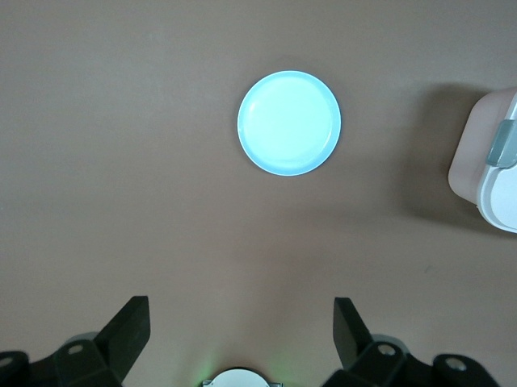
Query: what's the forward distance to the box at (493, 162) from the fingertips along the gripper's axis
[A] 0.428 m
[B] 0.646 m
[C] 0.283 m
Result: C
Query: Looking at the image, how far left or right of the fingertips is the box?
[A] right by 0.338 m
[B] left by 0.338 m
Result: A
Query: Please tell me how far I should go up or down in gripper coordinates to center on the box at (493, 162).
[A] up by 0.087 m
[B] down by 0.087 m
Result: A
